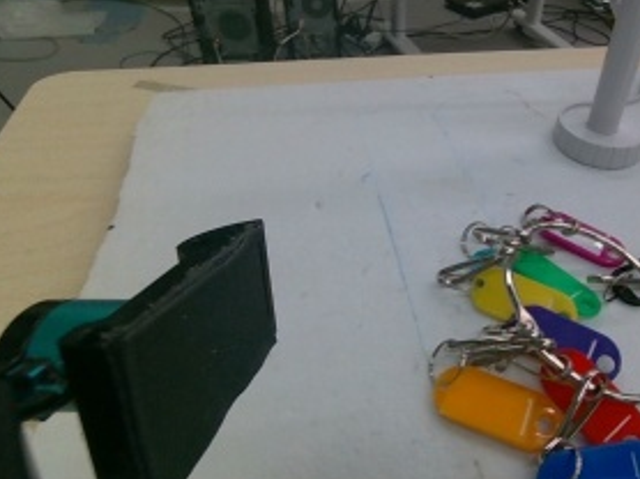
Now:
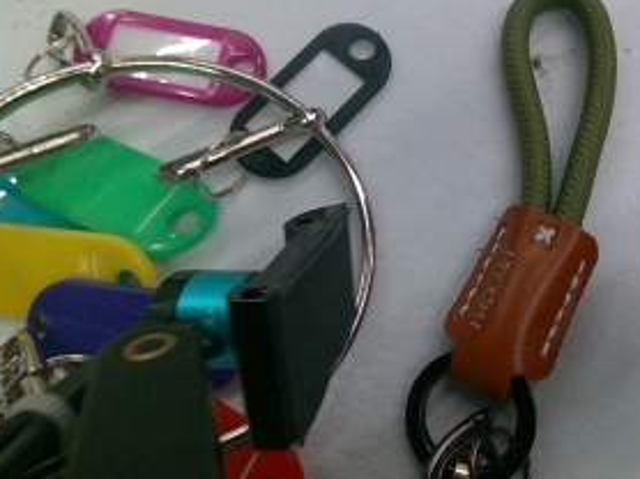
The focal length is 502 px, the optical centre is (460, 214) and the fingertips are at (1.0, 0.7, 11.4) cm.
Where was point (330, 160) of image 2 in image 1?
out of view
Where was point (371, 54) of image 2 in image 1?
out of view
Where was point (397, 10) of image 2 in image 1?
out of view
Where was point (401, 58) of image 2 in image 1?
out of view
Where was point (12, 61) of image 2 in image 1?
[503, 217]
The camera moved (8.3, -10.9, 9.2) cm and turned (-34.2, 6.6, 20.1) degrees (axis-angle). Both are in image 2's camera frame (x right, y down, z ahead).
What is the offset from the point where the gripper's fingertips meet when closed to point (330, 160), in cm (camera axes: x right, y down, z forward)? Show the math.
In image 1: out of view, so can't triangulate
Depth by eye ≈ 12.3 cm
Right of the camera = (x − centre x) × depth ÷ focal length = (330 − 460) × 12.3 ÷ 502 = -3.2 cm
Down from the camera = (y − centre y) × depth ÷ focal length = (160 − 214) × 12.3 ÷ 502 = -1.3 cm
From the fingertips = (right, down, depth) − fingertips = (-3.2, -1.3, 12.3) − (1.0, 0.7, 11.4) = (-4.2, -2.0, 0.9) cm
Between the fingers? no
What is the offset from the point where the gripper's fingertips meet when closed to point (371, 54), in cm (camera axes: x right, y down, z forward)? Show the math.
In image 1: out of view, so can't triangulate
Depth by eye ≈ 13.1 cm
Right of the camera = (x − centre x) × depth ÷ focal length = (371 − 460) × 13.1 ÷ 502 = -2.3 cm
Down from the camera = (y − centre y) × depth ÷ focal length = (54 − 214) × 13.1 ÷ 502 = -4.2 cm
From the fingertips = (right, down, depth) − fingertips = (-2.3, -4.2, 13.1) − (1.0, 0.7, 11.4) = (-3.3, -4.9, 1.7) cm
Between the fingers? no
